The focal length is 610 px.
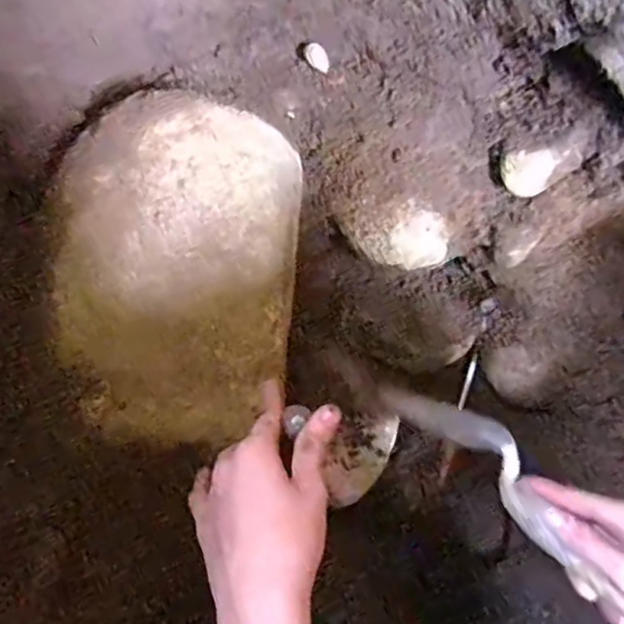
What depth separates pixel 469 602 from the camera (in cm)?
62.8

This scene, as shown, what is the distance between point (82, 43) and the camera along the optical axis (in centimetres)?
52.4

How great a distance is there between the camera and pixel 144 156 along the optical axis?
476mm

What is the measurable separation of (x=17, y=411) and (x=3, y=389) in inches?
0.85

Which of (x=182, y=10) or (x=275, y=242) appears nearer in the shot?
(x=275, y=242)

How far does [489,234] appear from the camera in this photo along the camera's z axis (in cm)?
63.1

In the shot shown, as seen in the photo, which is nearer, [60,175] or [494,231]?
[60,175]

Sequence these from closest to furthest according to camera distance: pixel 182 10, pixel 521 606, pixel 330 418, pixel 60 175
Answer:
pixel 330 418 → pixel 60 175 → pixel 182 10 → pixel 521 606

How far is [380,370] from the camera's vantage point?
66.7cm

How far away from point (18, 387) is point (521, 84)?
528mm

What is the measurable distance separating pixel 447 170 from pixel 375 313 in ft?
0.580

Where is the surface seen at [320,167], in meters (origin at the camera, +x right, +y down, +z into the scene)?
(0.009, -0.144, 0.609)

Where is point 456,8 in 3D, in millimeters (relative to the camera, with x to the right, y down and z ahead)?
(131, -275, 552)

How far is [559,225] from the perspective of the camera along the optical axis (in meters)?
0.629

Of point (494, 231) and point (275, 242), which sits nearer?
point (275, 242)

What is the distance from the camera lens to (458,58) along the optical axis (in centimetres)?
58.3

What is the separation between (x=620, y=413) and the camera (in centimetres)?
65.4

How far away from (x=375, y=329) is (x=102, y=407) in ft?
0.983

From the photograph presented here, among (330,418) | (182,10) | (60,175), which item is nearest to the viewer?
(330,418)

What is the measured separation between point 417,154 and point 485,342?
0.750 feet

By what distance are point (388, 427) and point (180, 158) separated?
32.2 centimetres

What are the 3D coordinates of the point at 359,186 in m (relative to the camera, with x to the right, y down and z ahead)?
(0.046, -0.123, 0.598)

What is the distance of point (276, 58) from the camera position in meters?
0.625
